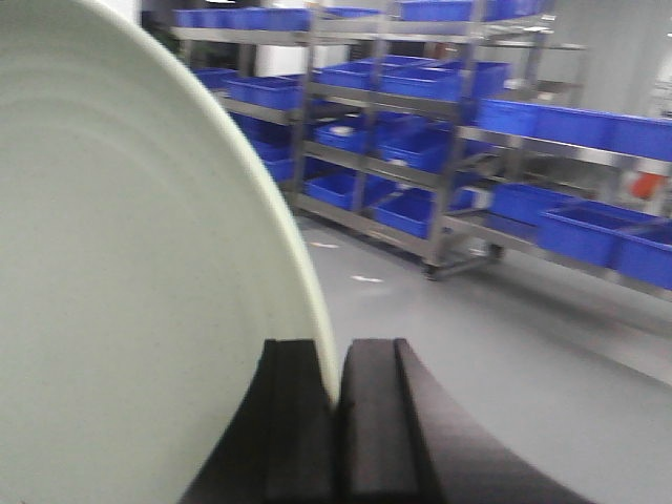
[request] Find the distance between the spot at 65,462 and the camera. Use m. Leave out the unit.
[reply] 0.153
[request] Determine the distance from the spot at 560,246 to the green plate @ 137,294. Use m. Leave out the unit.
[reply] 2.536
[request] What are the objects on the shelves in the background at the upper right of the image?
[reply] They are blue plastic bins.
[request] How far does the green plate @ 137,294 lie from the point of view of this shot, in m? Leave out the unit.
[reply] 0.148
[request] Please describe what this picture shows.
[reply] A dark gripper holds a large, pale, rounded plate-like object in the foreground, while metal shelving racks filled with blue bins stand on a grey floor in the blurred background.
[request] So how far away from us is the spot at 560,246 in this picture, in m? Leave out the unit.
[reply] 2.430
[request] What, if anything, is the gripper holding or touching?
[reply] A pale green, plate-like object.
